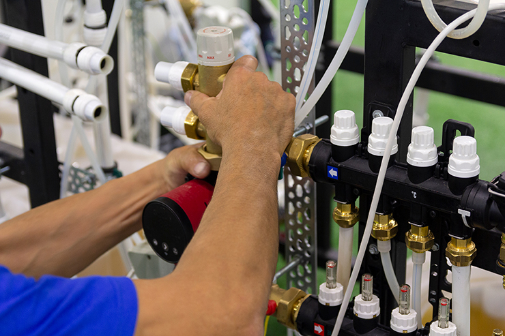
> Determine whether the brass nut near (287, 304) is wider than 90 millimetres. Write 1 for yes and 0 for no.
0
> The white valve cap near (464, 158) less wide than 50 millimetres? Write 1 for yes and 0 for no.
1
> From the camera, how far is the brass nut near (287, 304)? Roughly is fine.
About 1038 millimetres
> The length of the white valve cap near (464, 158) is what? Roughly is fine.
About 41 millimetres
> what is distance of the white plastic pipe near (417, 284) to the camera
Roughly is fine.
About 957 millimetres
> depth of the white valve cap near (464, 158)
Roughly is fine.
About 852 millimetres
